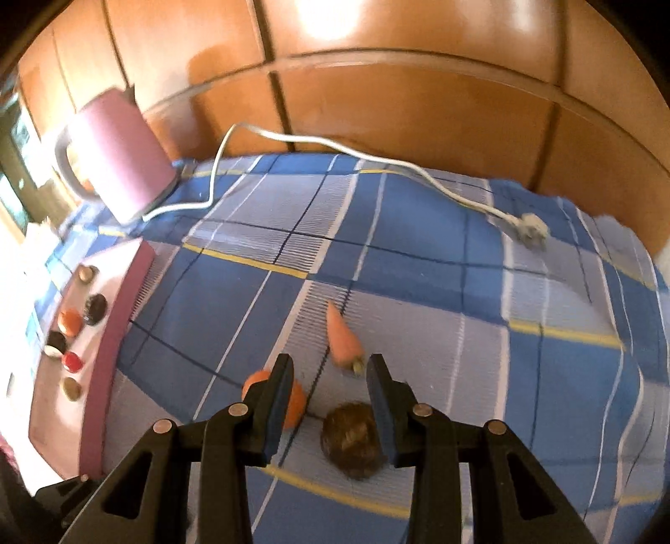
**In this image, is the carrot narrower than 0.0099 metres? Write 1 for yes and 0 for no.**
0

**I'm curious how long the carrot is.**
0.047 metres

**Compare the depth of the carrot and the brown fruit. Which is farther?**
The carrot

